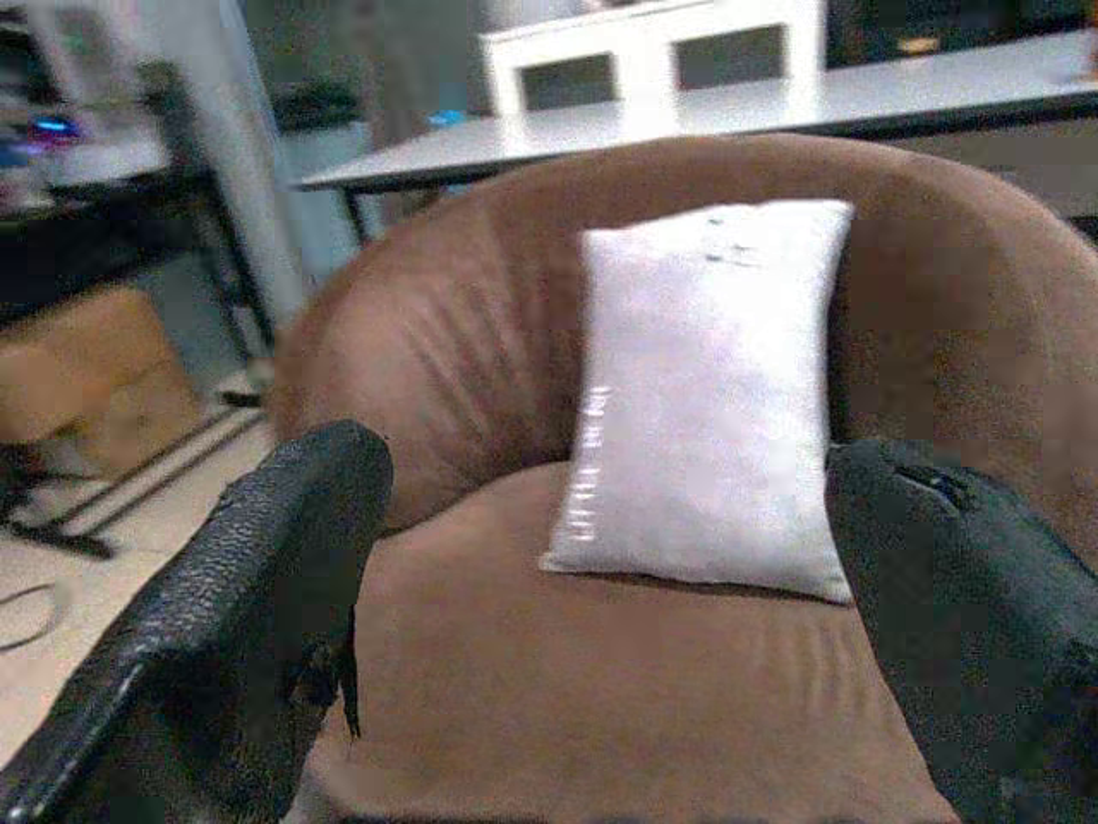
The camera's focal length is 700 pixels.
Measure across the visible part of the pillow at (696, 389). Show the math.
True size ≈ 38.0 cm
Opposite edges: (695, 580), (697, 211)
Size in the image = sqrt((697 - 695)^2 + (580 - 211)^2) = 369 px
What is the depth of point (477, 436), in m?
0.891
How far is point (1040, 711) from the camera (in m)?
0.062
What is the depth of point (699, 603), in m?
0.638
